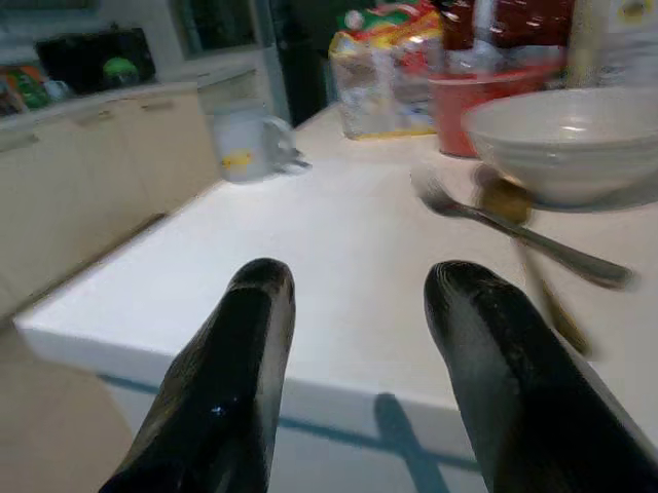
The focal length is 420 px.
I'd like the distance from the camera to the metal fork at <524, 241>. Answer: 28 centimetres
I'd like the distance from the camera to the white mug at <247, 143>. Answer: 46 centimetres
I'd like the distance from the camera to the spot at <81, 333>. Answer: 27 centimetres
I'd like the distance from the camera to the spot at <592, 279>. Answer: 23 centimetres
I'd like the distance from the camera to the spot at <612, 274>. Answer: 23 centimetres
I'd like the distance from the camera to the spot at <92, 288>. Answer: 32 centimetres
